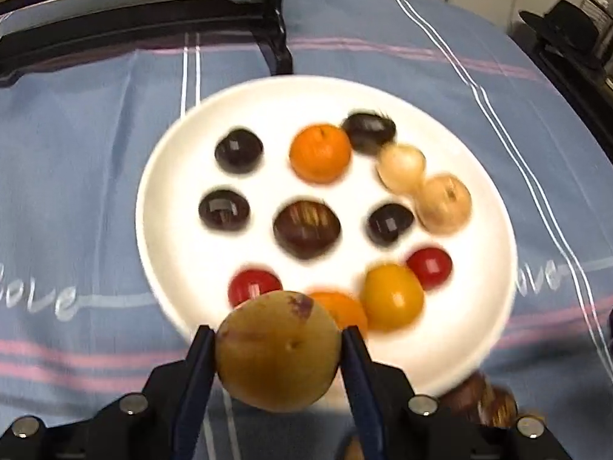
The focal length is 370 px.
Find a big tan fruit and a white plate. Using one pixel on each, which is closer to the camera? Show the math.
Big tan fruit: at (277, 352), depth: about 10.5 cm
White plate: at (179, 170), depth: about 24.3 cm
Compare the depths: 10.5 < 24.3
Closer: big tan fruit
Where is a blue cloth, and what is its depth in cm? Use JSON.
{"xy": [33, 194], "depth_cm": 23.9}
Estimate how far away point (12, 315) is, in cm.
18.7
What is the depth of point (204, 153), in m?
0.259
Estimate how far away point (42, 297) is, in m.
0.201
